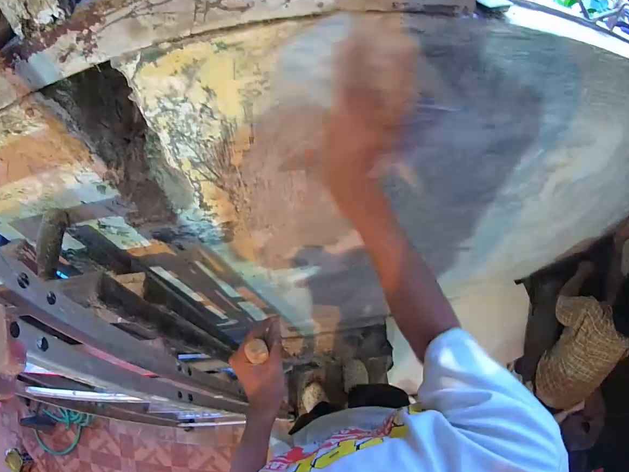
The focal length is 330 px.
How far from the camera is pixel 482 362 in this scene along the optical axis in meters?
0.30

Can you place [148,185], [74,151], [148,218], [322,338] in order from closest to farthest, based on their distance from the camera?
[74,151] < [148,185] < [148,218] < [322,338]

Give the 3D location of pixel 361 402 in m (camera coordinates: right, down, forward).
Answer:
(0.204, 0.690, 1.251)

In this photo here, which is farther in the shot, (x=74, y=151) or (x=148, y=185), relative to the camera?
(x=148, y=185)

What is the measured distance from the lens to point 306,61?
25.6cm

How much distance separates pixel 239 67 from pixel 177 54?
56 mm

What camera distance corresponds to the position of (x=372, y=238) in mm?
373

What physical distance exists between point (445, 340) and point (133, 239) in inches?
19.83

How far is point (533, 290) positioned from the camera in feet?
5.02

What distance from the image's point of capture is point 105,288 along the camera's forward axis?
338 millimetres

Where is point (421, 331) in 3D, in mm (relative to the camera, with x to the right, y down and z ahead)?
(137, 121, 396)

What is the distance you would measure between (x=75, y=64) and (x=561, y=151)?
0.74m

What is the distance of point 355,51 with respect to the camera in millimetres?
257

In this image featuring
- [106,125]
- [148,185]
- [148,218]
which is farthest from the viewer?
[148,218]

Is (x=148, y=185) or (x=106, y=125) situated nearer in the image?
(x=106, y=125)

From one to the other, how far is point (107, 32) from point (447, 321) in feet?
1.54

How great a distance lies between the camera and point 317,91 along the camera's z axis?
0.28 m

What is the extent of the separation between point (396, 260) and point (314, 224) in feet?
0.71

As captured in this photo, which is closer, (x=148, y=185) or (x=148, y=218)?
(x=148, y=185)

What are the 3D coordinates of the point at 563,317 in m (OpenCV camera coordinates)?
(1.163, 0.383, 1.189)

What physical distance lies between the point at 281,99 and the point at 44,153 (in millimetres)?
282

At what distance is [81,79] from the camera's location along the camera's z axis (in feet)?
0.82

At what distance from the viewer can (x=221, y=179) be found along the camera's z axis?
1.326ft
